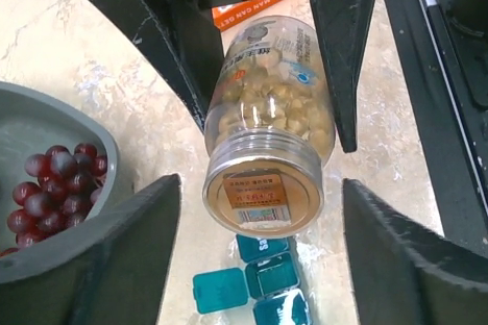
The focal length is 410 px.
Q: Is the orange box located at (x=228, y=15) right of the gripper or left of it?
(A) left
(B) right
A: A
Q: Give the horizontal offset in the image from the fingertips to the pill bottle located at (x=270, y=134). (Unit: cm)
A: right 0.4 cm
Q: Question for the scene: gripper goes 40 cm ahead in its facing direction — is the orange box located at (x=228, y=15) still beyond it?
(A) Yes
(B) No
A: B
